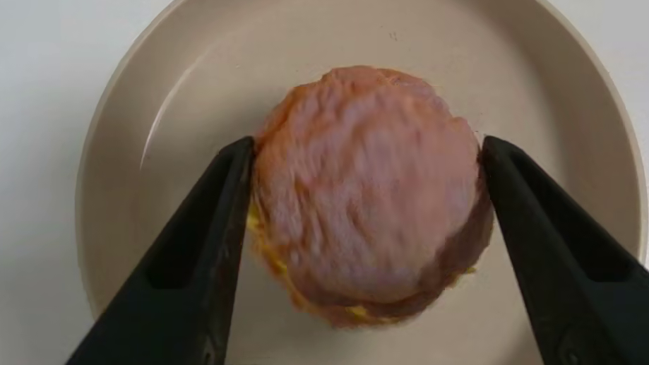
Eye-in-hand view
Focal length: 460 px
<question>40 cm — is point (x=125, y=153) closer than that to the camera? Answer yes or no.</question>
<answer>yes</answer>
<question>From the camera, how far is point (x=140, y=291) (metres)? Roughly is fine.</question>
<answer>approximately 0.08 m</answer>
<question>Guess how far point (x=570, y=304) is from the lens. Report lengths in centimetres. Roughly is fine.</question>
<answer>approximately 8 cm</answer>
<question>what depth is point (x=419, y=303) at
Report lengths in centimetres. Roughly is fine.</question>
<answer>approximately 11 cm</answer>
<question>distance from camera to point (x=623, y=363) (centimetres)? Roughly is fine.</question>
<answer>approximately 7 cm</answer>
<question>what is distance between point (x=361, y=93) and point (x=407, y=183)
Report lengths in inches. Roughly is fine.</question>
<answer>approximately 1 in</answer>
